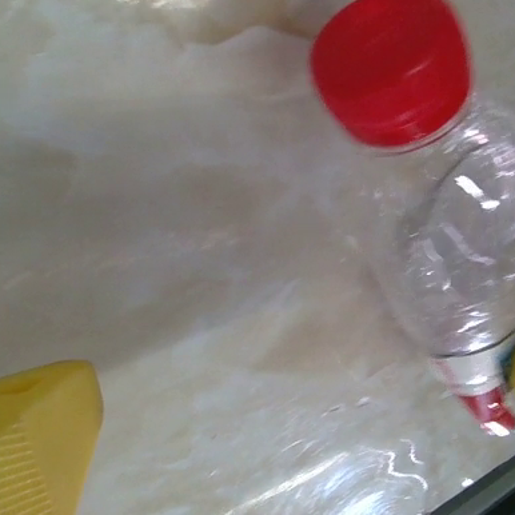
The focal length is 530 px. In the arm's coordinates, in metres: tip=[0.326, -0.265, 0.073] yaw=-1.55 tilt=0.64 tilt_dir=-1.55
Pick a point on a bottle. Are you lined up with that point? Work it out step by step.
Bottle: at (462, 191)
Spot straight below the gripper: (181, 252)
Error right in the image ≈ 0.059 m
Error up in the image ≈ 0.016 m
Image right, in the arm's axes = (cos(yaw), sin(yaw)) = (cos(-1.55), sin(-1.55)) = (0.021, -1.000)
Image up, in the arm's axes = (-sin(yaw), cos(yaw)) = (1.000, 0.021)
Move = error right × image right + error up × image up = 0.059 × (0.021, -1.000) + 0.016 × (1.000, 0.021) = (0.017, -0.059) m
Target = tip + move = (0.326, -0.265) + (0.017, -0.059) = (0.343, -0.324) m
Distance to move = √(0.017² + (-0.059)²) = 0.061 m
Lined up (within 0.02 m)? 0.061 ≥ 0.02, so no
